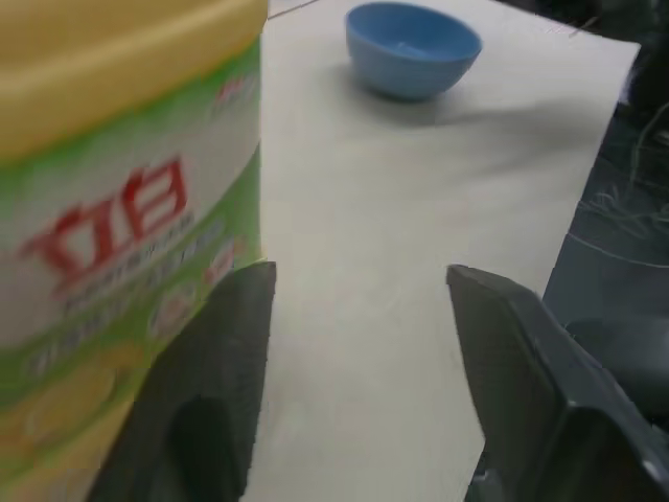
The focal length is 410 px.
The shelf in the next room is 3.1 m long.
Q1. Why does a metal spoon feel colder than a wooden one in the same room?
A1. Metal conducts heat away from your hand faster than wood does.

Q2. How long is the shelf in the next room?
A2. The shelf in the next room is 3.1 m long.

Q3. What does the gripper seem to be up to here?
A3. Possibly handling tabletop items

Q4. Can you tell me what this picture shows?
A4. A gripper's two dark fingers reach over a pale tabletop, with a green and white labelled container with a yellow top close by on the left and a blue bowl farther back.

Q5. Work out how far pixel (107, 383) is from the camera's viewpoint. (in meters) Return JSON.
A5. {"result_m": 0.111}

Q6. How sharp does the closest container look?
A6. Rather blurry

